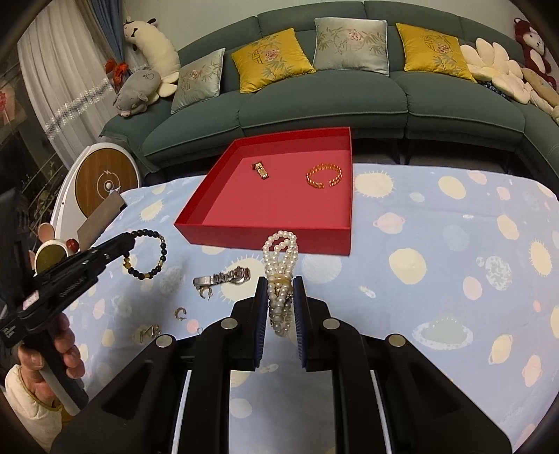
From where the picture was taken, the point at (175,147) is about 0.985 m away.
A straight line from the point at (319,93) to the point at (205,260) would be 0.769 m long.
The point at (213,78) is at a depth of 1.034 m.
